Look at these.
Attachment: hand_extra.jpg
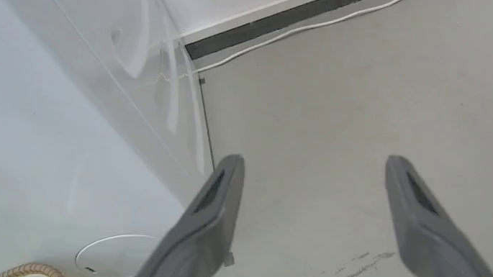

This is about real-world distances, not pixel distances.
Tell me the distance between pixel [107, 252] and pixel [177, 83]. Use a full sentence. The vector from pixel [107, 252] to pixel [177, 83] has a length of 0.333 m.
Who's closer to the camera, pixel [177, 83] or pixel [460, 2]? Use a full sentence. Of pixel [177, 83] and pixel [460, 2], the lower depth value goes to pixel [177, 83].
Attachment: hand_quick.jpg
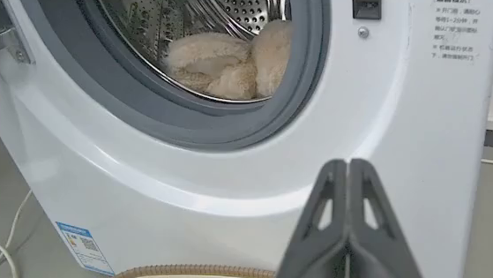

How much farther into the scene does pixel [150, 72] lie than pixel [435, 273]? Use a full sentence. The front-to-back separation from pixel [435, 273] back to pixel [150, 72] is 0.189 m.
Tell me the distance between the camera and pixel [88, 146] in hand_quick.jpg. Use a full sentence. From the lens, pixel [88, 146] in hand_quick.jpg is about 0.621 m away.
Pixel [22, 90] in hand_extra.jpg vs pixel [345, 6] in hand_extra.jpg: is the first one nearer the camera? Yep
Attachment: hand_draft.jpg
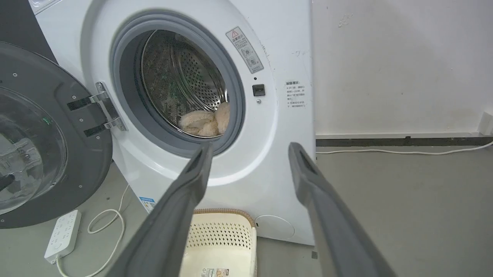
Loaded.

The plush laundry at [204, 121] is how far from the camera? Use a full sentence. Looking through the camera, the plush laundry at [204, 121] is about 0.604 m away.
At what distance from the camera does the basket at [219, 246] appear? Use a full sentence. From the look of it, the basket at [219, 246] is 0.629 m from the camera.
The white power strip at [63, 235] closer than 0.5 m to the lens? Nope
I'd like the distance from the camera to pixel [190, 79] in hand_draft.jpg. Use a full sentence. Seen from the camera, pixel [190, 79] in hand_draft.jpg lies at a depth of 0.758 m.
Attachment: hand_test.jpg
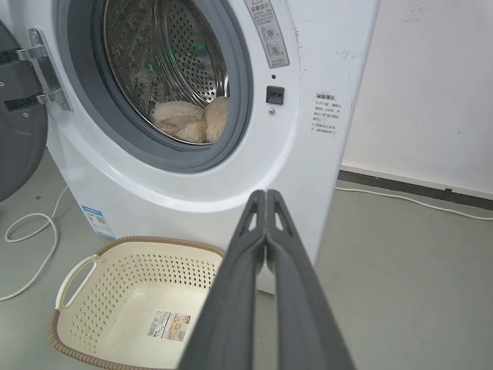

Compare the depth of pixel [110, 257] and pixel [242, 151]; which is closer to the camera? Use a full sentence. The nearer to the camera, of pixel [110, 257] and pixel [242, 151], is pixel [242, 151].
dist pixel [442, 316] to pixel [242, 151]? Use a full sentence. Measured point to point, pixel [442, 316] and pixel [242, 151] are 0.632 m apart.
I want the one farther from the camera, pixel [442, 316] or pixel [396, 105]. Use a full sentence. Of pixel [442, 316] and pixel [396, 105], the more distant from the viewpoint is pixel [396, 105].
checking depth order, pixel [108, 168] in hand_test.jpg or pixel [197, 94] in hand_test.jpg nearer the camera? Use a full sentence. Of pixel [108, 168] in hand_test.jpg and pixel [197, 94] in hand_test.jpg, the shallower in depth is pixel [108, 168] in hand_test.jpg.
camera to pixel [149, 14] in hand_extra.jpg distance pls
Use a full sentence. In camera coordinates, pixel [149, 14] in hand_extra.jpg has a depth of 0.707 m.
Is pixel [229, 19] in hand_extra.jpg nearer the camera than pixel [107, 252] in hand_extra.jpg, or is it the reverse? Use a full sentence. Of pixel [229, 19] in hand_extra.jpg and pixel [107, 252] in hand_extra.jpg, the shallower in depth is pixel [107, 252] in hand_extra.jpg.
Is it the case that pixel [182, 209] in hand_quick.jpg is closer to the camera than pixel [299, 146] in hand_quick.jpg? Nope
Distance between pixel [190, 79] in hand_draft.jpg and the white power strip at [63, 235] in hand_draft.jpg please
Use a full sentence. The distance from pixel [190, 79] in hand_draft.jpg to the white power strip at [63, 235] in hand_draft.jpg is 0.848 m.
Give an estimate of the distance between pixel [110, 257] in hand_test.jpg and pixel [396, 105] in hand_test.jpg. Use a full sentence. The distance of pixel [110, 257] in hand_test.jpg from pixel [396, 105] in hand_test.jpg is about 0.943 m.
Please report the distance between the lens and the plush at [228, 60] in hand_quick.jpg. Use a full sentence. Looking through the camera, the plush at [228, 60] in hand_quick.jpg is about 0.603 m away.
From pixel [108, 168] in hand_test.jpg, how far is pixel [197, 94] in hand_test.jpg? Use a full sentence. Measured in 3D, the distance from pixel [108, 168] in hand_test.jpg to pixel [197, 94] in hand_test.jpg is 0.356 m.
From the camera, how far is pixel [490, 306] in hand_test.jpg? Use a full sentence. The depth at pixel [490, 306] in hand_test.jpg is 0.569 m.
